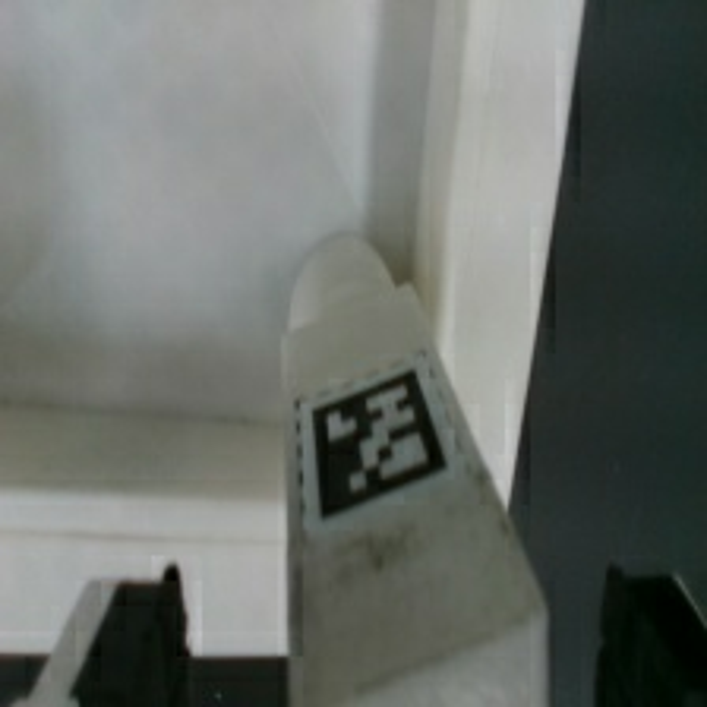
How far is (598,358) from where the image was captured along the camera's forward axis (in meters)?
0.168

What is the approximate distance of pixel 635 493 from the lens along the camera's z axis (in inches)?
7.17

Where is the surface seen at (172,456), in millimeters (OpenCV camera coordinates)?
(-52, 17, 139)

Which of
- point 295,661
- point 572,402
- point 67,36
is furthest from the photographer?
point 572,402

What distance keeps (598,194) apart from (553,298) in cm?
2.2

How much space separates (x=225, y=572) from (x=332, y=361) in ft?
0.178

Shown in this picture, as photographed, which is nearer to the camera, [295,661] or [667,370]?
[295,661]

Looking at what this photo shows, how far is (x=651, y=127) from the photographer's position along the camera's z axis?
0.153 m

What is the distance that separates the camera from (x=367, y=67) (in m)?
0.137

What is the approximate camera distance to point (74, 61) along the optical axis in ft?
0.415

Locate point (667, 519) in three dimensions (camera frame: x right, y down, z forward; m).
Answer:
(0.115, 0.036, 0.187)

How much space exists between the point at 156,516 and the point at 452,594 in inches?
3.61

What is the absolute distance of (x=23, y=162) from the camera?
0.130 metres

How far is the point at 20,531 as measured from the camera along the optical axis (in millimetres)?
124

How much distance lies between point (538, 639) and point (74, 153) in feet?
0.423

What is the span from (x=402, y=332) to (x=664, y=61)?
104 mm

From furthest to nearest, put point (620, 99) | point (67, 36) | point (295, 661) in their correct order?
1. point (620, 99)
2. point (67, 36)
3. point (295, 661)

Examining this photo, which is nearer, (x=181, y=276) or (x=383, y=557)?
(x=383, y=557)

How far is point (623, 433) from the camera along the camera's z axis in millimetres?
176

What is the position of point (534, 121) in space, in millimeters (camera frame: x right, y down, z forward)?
(42, -30, 119)

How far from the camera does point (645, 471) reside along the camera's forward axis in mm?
181

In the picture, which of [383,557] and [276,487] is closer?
[383,557]

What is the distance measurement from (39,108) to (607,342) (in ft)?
0.566
